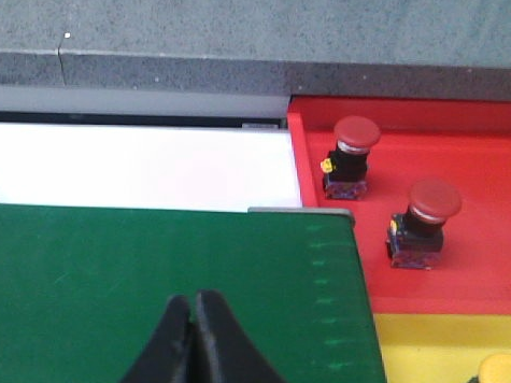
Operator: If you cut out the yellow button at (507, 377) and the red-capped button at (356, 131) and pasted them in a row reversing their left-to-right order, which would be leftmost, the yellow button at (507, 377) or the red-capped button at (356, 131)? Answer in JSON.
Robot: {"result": "the yellow button"}
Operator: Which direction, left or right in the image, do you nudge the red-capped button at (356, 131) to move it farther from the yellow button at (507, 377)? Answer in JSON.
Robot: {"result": "left"}
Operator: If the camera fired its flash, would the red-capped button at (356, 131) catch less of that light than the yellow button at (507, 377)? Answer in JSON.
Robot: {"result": "yes"}
